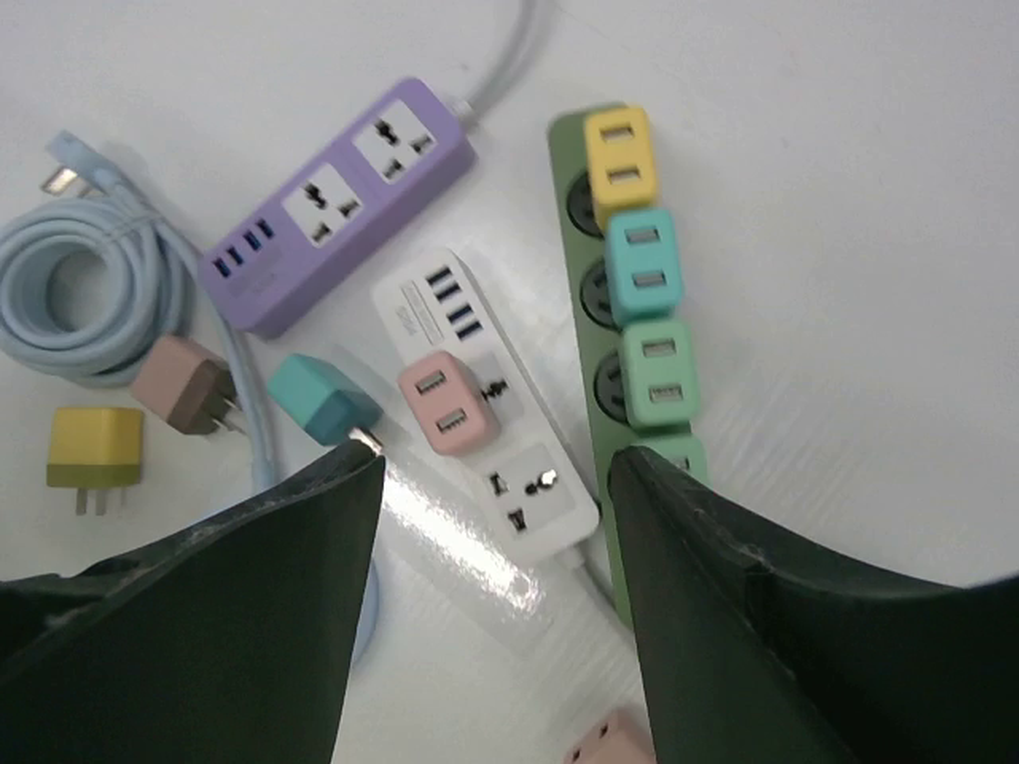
If the robot picked up the white power strip, which horizontal direction would it need to carry it to reach the teal plug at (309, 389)?
Answer: left
If the gripper fingers can only open to 3in, is the teal plug too wide to fit between them?
Answer: No
